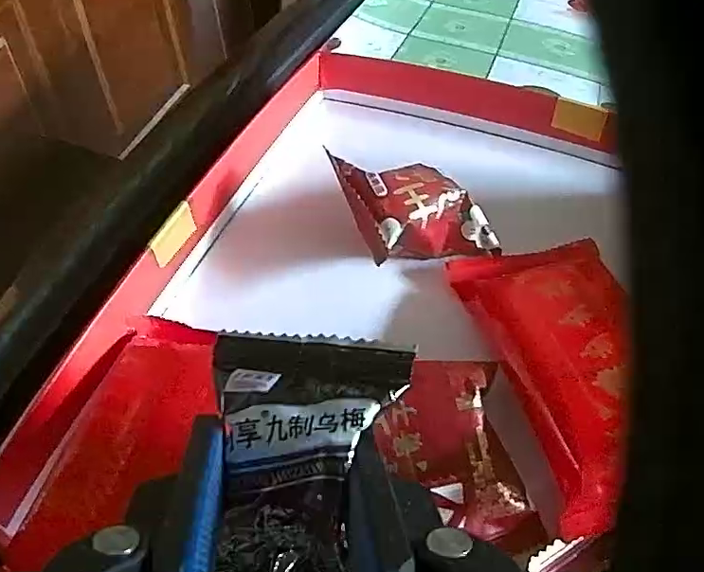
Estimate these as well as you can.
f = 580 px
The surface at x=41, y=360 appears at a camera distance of 20.3 centimetres.
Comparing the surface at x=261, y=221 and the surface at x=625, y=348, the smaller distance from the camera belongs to the surface at x=625, y=348.
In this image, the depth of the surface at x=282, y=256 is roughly 22.7 centimetres.
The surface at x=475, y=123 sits 27.4 centimetres from the camera.
